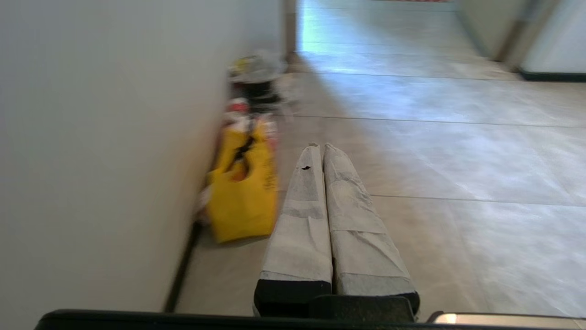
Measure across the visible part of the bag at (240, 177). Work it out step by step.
True span ≈ 29.6 cm
Edge pixels: (236, 130), (246, 236)
Apparent span = √((246 − 236)² + (236 − 130)²) = 106 px
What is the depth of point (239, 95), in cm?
122.5
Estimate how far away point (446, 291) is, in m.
0.767
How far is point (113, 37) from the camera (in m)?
0.484
